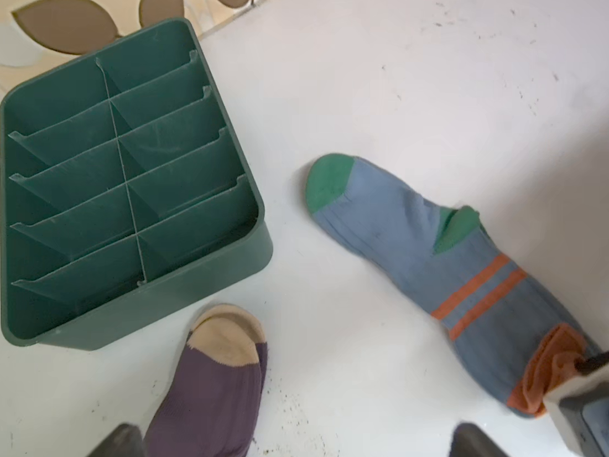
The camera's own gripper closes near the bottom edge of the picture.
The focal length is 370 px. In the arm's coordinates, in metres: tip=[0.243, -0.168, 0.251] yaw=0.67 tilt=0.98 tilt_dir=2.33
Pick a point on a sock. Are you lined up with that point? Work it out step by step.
Sock: at (430, 244)
Spot straight below the gripper: (335, 453)
Error right in the image ≈ 0.100 m
Error up in the image ≈ 0.162 m
Image right, in the arm's axes = (cos(yaw), sin(yaw)) = (cos(0.67), sin(0.67)) = (0.784, 0.621)
Image up, in the arm's axes = (-sin(yaw), cos(yaw)) = (-0.621, 0.784)
Move = error right × image right + error up × image up = 0.100 × (0.784, 0.621) + 0.162 × (-0.621, 0.784) = (-0.022, 0.189) m
Target = tip + move = (0.243, -0.168) + (-0.022, 0.189) = (0.221, 0.021) m
Distance to move = √((-0.022)² + 0.189²) = 0.190 m
Lined up (within 0.02 m)? 0.190 ≥ 0.02, so no
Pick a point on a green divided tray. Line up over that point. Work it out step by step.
Green divided tray: at (139, 238)
Spot straight below the gripper: (335, 453)
Error right in the image ≈ -0.167 m
Error up in the image ≈ 0.163 m
Image right, in the arm's axes = (cos(yaw), sin(yaw)) = (cos(0.67), sin(0.67)) = (0.784, 0.621)
Image up, in the arm's axes = (-sin(yaw), cos(yaw)) = (-0.621, 0.784)
Move = error right × image right + error up × image up = -0.167 × (0.784, 0.621) + 0.163 × (-0.621, 0.784) = (-0.232, 0.024) m
Target = tip + move = (0.243, -0.168) + (-0.232, 0.024) = (0.011, -0.144) m
Distance to move = √((-0.232)² + 0.024²) = 0.233 m
Already lined up (within 0.02 m)? 0.233 ≥ 0.02, so no
